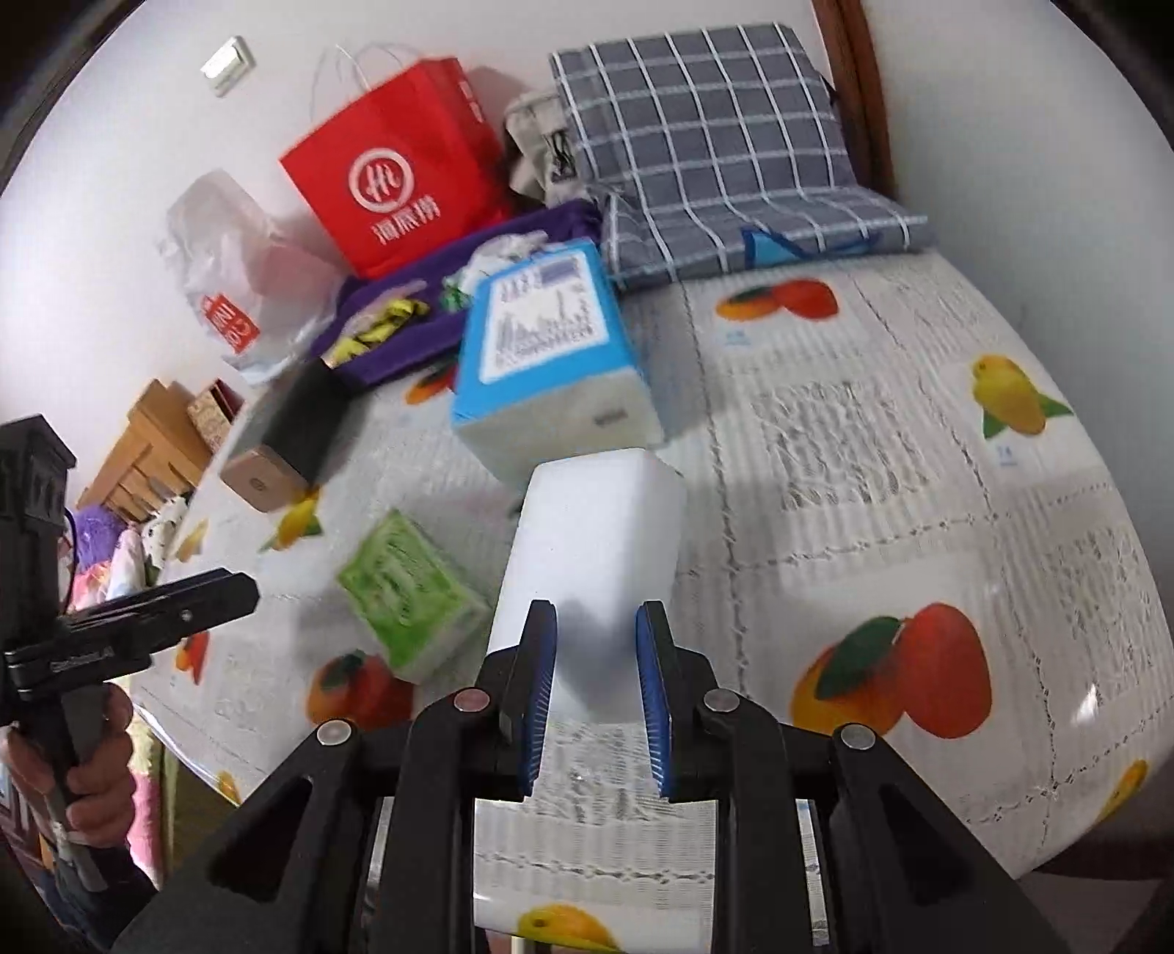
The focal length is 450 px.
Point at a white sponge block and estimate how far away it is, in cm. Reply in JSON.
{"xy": [596, 541], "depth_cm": 13.0}
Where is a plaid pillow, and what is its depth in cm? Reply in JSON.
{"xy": [706, 137], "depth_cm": 32.0}
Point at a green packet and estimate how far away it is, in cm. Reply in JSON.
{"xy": [401, 584], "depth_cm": 19.1}
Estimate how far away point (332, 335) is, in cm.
44.7
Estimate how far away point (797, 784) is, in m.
0.06
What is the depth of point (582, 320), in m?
0.21
